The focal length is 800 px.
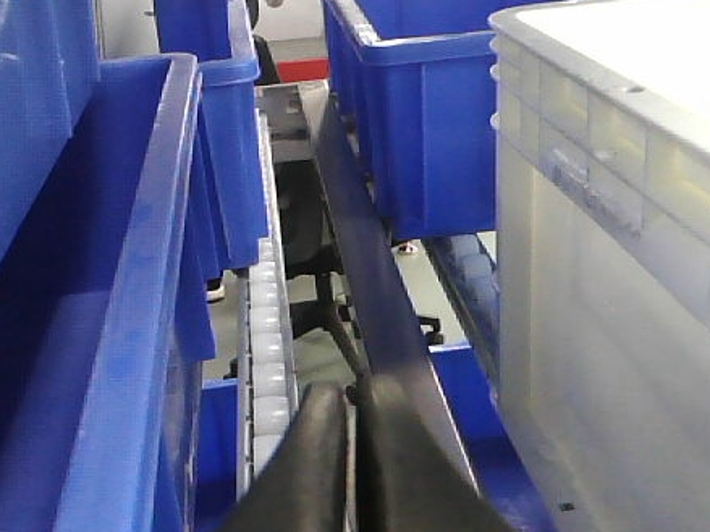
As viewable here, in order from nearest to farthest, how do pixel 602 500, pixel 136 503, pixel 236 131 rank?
1. pixel 136 503
2. pixel 602 500
3. pixel 236 131

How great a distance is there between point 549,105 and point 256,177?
0.332 meters

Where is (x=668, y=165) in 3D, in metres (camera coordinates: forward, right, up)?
(0.225, 0.088, 0.028)

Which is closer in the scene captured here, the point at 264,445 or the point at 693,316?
the point at 693,316

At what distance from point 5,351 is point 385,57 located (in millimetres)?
324

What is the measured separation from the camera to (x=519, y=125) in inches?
13.50

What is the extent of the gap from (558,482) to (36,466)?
26.4 cm

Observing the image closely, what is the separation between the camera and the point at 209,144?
57.2 cm

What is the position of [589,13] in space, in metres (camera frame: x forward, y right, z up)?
(0.368, 0.108, 0.117)

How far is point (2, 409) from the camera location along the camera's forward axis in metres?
0.463

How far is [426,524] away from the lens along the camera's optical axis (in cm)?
8.0

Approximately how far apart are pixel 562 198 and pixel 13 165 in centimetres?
22.3

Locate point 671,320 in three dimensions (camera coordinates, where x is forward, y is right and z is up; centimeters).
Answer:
(24.1, 9.4, -1.6)

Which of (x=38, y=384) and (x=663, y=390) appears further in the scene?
(x=38, y=384)

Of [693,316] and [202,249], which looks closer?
[693,316]

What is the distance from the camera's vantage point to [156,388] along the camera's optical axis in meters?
0.218

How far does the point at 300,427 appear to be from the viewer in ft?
0.327

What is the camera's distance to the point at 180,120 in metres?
0.385

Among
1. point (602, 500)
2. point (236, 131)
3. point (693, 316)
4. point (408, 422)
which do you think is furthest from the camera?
point (236, 131)

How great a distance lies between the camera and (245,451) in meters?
0.456

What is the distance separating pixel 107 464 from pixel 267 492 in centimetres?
11.2

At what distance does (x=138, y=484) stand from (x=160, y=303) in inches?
3.11

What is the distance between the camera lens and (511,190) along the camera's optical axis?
0.366 m
